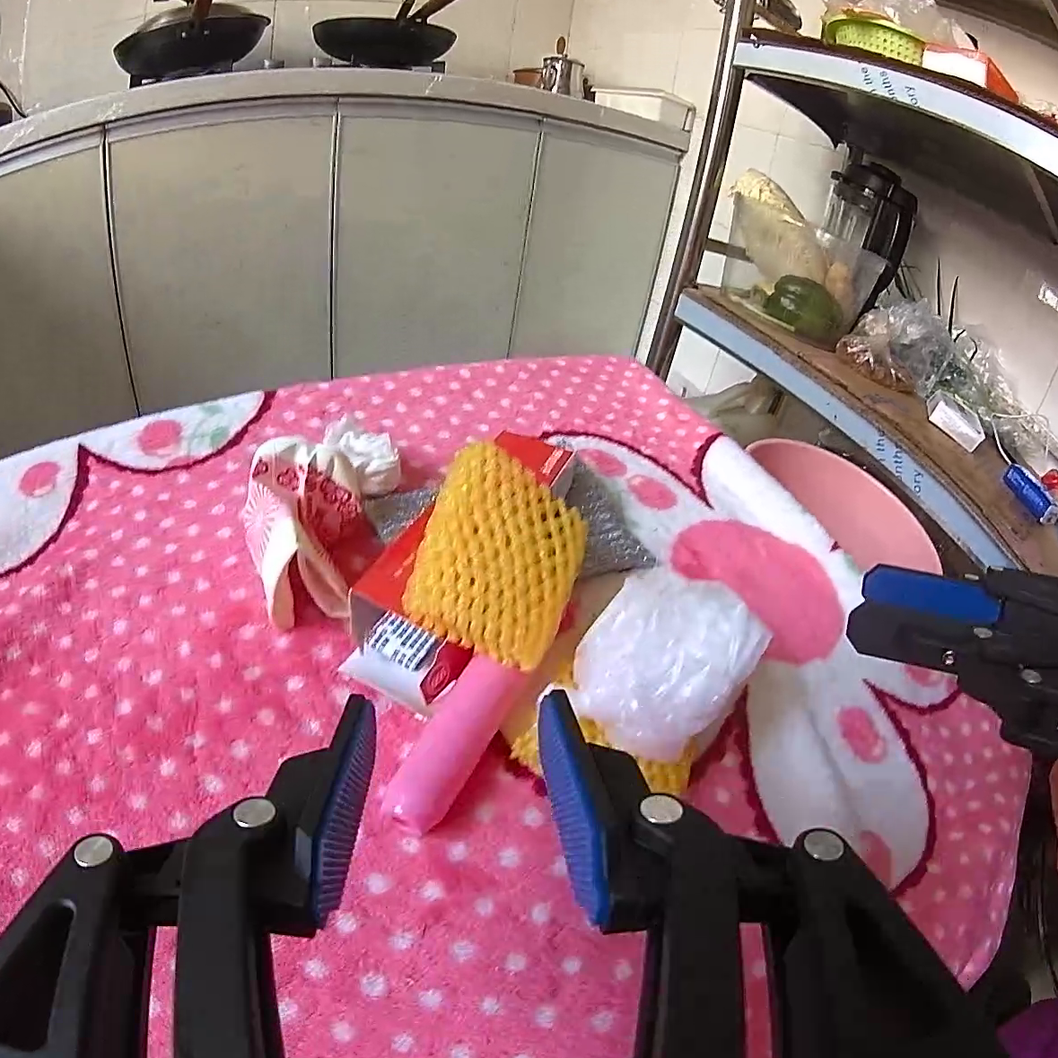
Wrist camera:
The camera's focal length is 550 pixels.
Is the pink tube positioned on the right or on the left of the metal shelf rack near 868,391, as seen in the image?
A: right B: left
B

Is the pink tube narrow enough for the jaws at an opening of 0.035 m?
A: No B: Yes
B

Along the horizontal axis of the image, is the pink tube left or right of the white plastic bag near 661,666?
A: right B: left
B

